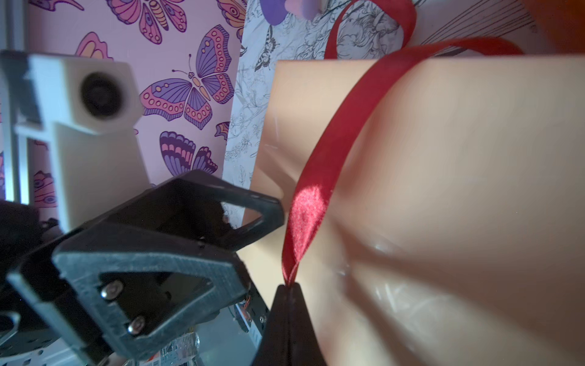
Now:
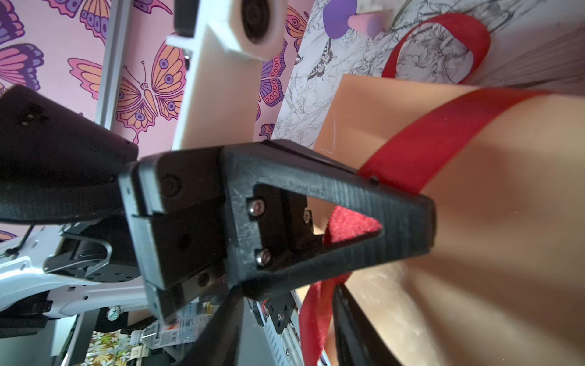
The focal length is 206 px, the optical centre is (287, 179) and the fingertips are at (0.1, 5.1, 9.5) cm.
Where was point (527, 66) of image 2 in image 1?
[450, 36]
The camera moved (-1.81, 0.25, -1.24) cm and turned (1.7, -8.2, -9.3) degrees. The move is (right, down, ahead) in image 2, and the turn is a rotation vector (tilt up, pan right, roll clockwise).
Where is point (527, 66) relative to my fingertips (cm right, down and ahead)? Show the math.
Same point in image 1: (450, 36)
Lens distortion: small
Without the rotation = (450, 36) rotated by (-1.7, 8.2, 9.3) degrees = (525, 59)
Disparity in y = 59 − 66 = -7 px, too small to triangulate
Depth ≈ 17.3 cm
Right of the camera ≈ 20.3 cm
Down from the camera ≈ -8.8 cm
From the fingertips = (right, down, depth) − fingertips = (20.3, -8.8, 17.3) − (0.1, 5.1, 9.5) = (20.2, -13.9, 7.8) cm
If I closed now, would that point be between the fingertips? no
